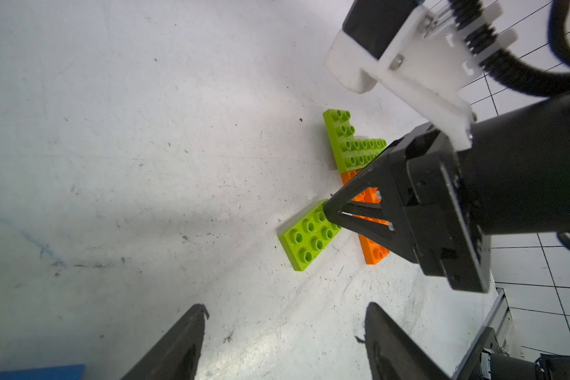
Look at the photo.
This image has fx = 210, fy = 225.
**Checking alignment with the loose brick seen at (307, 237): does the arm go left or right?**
The loose brick seen at (307, 237)? right.

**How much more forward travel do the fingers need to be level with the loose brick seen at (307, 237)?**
Around 0.077 m to go.

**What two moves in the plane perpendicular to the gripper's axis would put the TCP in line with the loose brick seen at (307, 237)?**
Shift 0.027 m right and 0.022 m down.

